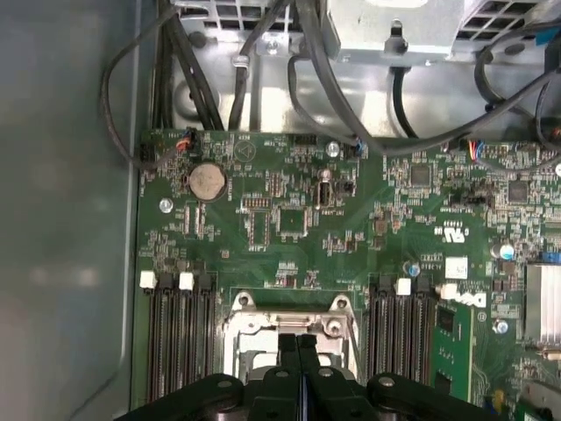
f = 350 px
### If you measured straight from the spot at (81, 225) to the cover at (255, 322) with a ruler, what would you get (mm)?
100 millimetres

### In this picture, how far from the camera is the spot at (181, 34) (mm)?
204 millimetres

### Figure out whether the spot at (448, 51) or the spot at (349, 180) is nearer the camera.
the spot at (448, 51)

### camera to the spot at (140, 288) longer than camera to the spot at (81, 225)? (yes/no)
yes

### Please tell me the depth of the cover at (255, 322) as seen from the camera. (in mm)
192 millimetres

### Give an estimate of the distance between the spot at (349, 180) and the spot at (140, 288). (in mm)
134 millimetres

